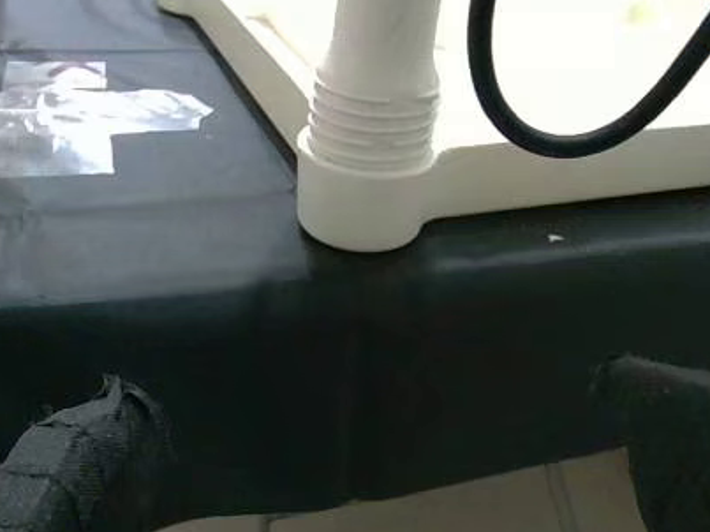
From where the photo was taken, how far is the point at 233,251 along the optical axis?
27.8 cm

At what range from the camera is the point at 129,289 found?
0.251 m

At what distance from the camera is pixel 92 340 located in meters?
0.245

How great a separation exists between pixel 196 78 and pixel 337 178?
0.659ft

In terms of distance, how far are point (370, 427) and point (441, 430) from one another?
0.107 ft

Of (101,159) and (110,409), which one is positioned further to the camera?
(101,159)

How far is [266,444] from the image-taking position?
282 mm

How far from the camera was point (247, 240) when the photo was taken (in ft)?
0.942

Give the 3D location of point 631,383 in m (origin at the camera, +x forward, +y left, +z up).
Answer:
(0.096, -0.037, -0.016)

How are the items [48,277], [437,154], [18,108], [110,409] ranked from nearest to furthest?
[110,409] < [48,277] < [437,154] < [18,108]

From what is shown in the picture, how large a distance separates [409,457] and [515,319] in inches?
2.94

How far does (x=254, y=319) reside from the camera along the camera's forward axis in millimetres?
260

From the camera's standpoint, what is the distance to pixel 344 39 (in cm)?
25.3

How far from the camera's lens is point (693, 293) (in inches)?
12.39

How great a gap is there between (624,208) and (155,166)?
217 millimetres

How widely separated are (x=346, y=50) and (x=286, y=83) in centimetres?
11.1

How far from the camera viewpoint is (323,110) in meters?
0.268

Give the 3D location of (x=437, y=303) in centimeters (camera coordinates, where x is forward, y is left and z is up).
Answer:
(28.0, -3.2, -1.5)

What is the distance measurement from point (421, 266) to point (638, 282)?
0.096 metres

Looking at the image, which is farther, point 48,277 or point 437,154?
point 437,154

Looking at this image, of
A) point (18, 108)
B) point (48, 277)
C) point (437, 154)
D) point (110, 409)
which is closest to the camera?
point (110, 409)

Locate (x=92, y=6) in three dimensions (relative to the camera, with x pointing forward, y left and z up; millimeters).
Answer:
(535, 193, 190)

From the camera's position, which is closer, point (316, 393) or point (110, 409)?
point (110, 409)
